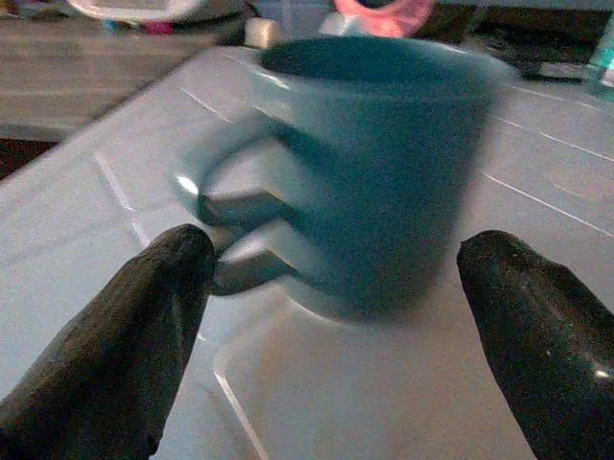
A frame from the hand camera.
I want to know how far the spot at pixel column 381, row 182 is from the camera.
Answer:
10.7 cm.
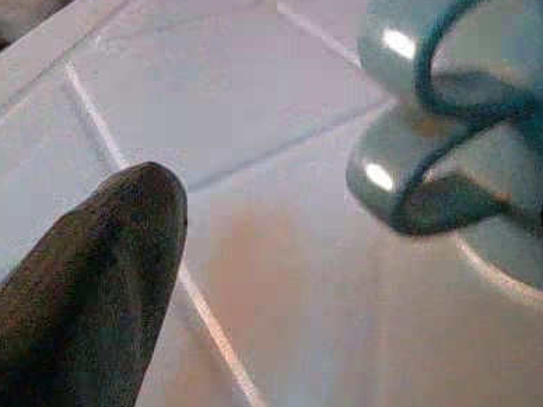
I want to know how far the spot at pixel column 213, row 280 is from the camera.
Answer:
14.0 cm.
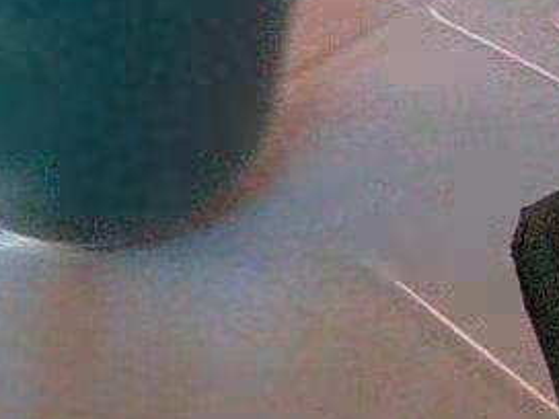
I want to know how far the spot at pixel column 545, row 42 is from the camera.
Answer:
25.0 cm.
